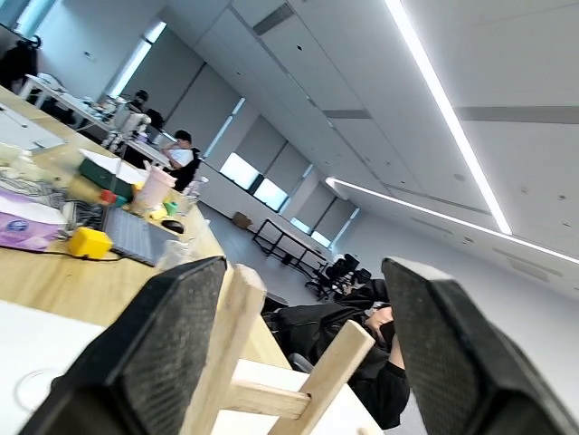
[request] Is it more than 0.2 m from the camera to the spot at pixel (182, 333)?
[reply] Nope
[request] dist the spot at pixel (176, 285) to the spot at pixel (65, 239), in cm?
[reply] 66.9 cm
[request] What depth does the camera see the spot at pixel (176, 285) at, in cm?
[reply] 6.7 cm
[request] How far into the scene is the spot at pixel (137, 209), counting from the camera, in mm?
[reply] 979 mm
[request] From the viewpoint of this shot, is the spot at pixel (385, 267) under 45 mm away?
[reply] Nope
